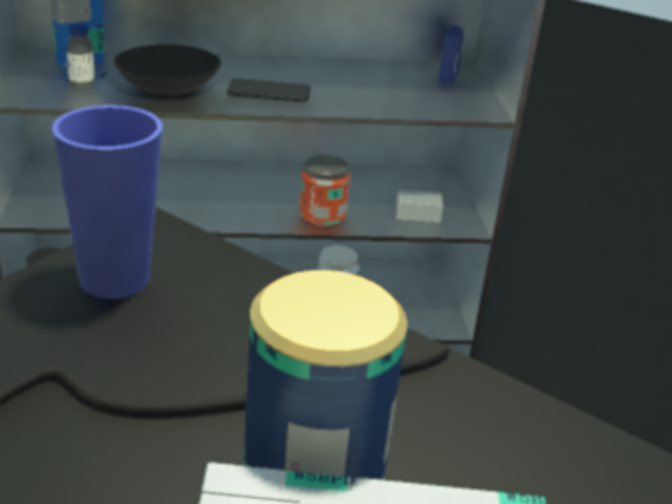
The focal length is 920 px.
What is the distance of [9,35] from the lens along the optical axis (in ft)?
5.351

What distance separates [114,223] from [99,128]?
6.9cm

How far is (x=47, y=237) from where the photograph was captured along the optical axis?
1.926 m

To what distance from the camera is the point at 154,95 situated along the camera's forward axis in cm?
155.1

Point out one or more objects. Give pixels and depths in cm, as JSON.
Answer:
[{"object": "can", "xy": [323, 375], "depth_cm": 36.5}, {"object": "cup", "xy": [109, 194], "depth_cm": 54.4}]

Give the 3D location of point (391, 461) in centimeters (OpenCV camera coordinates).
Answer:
(2.9, 11.0, 48.7)

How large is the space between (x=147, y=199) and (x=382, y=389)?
245 millimetres

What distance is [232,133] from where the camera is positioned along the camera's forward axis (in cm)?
184.6

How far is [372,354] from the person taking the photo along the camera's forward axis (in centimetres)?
36.7

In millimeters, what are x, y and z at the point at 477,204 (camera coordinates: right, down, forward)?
(268, -91, 1776)

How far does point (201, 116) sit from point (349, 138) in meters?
0.451

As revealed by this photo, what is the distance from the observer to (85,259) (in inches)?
22.71

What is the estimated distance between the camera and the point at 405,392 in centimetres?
53.7

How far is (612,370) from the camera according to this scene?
2.154m
